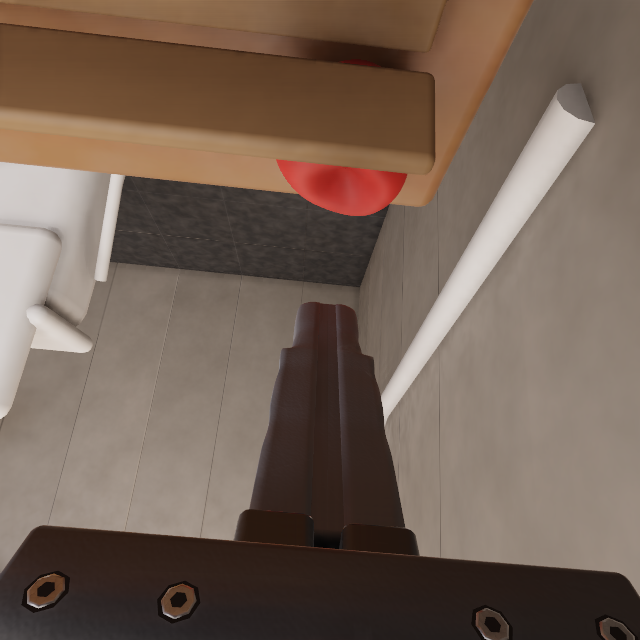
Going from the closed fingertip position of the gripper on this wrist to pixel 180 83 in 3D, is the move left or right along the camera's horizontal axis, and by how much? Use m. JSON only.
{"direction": "left", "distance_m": 0.042}

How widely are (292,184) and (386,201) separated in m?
0.034

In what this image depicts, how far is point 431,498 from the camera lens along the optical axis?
0.758 meters

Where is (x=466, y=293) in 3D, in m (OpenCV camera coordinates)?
(0.218, -0.039, 0.658)

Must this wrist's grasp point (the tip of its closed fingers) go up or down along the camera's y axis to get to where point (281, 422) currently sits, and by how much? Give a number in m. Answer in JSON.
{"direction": "down", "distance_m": 0.022}

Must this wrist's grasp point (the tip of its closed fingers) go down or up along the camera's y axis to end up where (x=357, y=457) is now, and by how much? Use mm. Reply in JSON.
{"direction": "down", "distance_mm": 27}

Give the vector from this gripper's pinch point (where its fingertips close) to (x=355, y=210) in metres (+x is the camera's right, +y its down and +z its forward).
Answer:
(0.011, -0.042, -0.003)

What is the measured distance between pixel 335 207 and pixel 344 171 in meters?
0.013

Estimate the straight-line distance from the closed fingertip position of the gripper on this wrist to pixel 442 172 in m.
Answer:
0.103

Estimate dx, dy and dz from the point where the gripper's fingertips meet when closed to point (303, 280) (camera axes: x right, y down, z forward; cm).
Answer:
(-8.2, -19.4, 198.4)

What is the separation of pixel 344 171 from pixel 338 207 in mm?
13

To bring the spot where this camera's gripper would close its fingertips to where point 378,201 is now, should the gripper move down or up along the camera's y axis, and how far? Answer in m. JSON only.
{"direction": "up", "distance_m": 0.044}

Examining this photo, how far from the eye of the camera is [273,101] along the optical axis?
127mm

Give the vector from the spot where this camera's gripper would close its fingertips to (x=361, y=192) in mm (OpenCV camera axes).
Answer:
(13, -47, -9)

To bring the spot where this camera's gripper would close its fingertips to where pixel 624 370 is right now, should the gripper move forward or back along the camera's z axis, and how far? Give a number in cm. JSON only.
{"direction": "forward", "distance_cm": 16.6}

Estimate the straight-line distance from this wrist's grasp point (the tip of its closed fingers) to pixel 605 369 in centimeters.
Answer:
29.6

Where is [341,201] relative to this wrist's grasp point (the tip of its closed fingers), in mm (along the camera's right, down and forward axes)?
(6, -45, -4)

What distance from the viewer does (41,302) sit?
79.4cm

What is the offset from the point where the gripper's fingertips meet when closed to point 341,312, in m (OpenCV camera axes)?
(0.006, -0.004, -0.012)

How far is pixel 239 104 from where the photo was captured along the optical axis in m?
0.126
